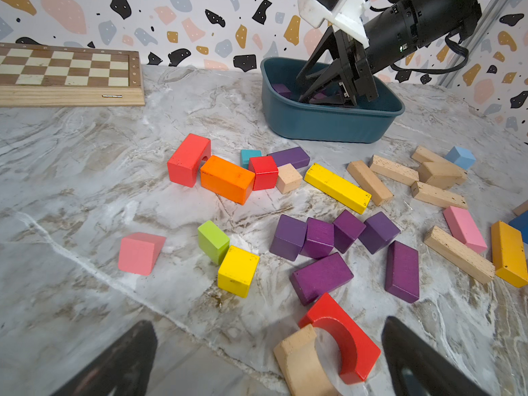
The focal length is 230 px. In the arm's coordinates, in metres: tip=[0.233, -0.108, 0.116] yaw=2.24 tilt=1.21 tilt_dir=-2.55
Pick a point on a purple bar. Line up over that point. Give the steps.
Purple bar: at (328, 274)
Going straight down, the gripper lands at: (241, 371)
Offset right in the image ≈ 0.078 m
Offset up in the image ≈ 0.075 m
Image right, in the arm's axes = (cos(yaw), sin(yaw)) = (cos(2.24), sin(2.24)) = (-0.620, 0.784)
Image up, in the arm's axes = (-sin(yaw), cos(yaw)) = (-0.784, -0.620)
Move = offset right · image right + offset up · image up = 0.078 · (-0.620, 0.784) + 0.075 · (-0.784, -0.620) = (-0.107, 0.015) m
New position = tip + move = (0.233, -0.108) + (-0.107, 0.015) = (0.126, -0.093) m
Length of the move = √((-0.107)² + 0.015²) = 0.108 m
Lined up before the move (within 0.02 m)? 0.108 ≥ 0.02, so no
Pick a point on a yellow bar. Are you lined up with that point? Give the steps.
Yellow bar: at (332, 184)
Going straight down, the gripper lands at: (241, 371)
Offset right in the image ≈ 0.107 m
Offset up in the image ≈ 0.198 m
Image right, in the arm's axes = (cos(yaw), sin(yaw)) = (cos(2.24), sin(2.24)) = (-0.620, 0.784)
Image up, in the arm's axes = (-sin(yaw), cos(yaw)) = (-0.784, -0.620)
Move = offset right · image right + offset up · image up = 0.107 · (-0.620, 0.784) + 0.198 · (-0.784, -0.620) = (-0.222, -0.039) m
New position = tip + move = (0.233, -0.108) + (-0.222, -0.039) = (0.011, -0.147) m
Length of the move = √((-0.222)² + (-0.039)²) = 0.225 m
Lined up (within 0.02 m)? 0.225 ≥ 0.02, so no
